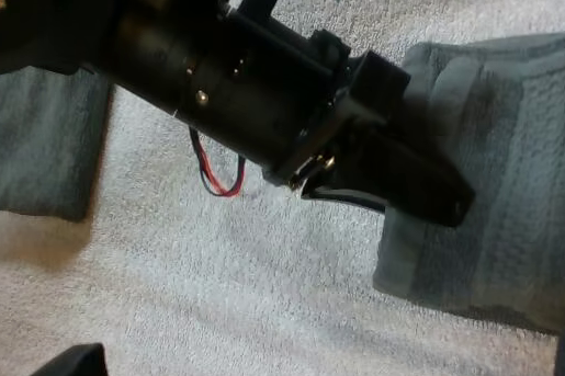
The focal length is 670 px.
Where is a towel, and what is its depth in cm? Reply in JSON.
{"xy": [530, 113], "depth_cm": 31.4}
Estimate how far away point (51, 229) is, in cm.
52.1
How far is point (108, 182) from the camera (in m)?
0.50
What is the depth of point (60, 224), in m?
0.52
